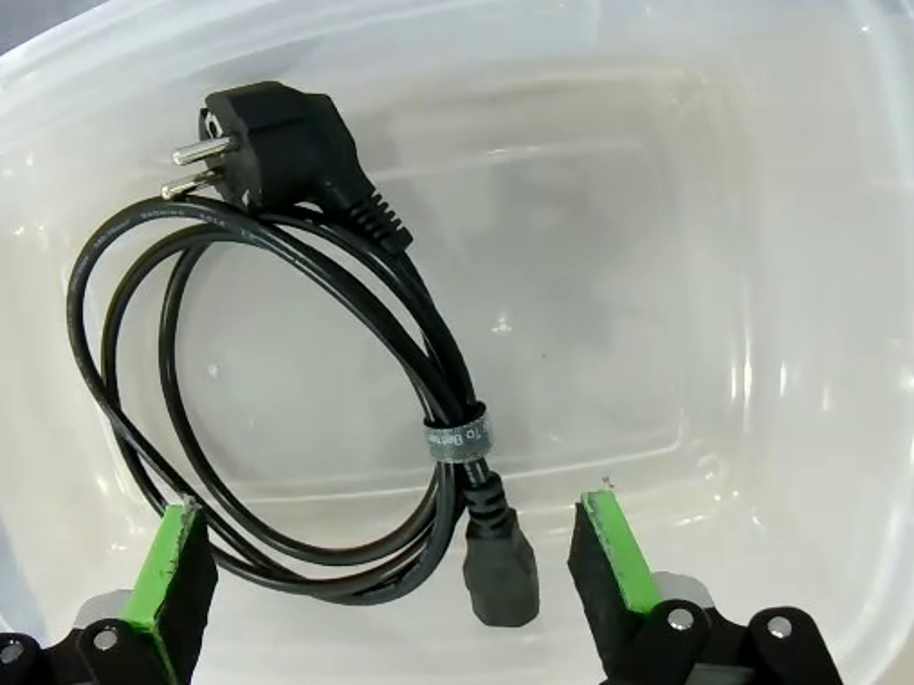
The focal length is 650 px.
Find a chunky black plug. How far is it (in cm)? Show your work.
Location: (292, 157)
Edge pixels: (298, 202), (328, 98)
Size in the image = sqrt((328 - 298)**2 + (202 - 98)**2) = 108 px
Physical size ~ 3.3 cm
Distance from the camera = focal length * physical size / size in the image = 650 * 3.3 / 108 = 19.9 cm
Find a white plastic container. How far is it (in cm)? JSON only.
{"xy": [657, 132], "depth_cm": 20.5}
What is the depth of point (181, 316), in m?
0.26
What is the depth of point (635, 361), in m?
0.23
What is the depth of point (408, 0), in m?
0.14
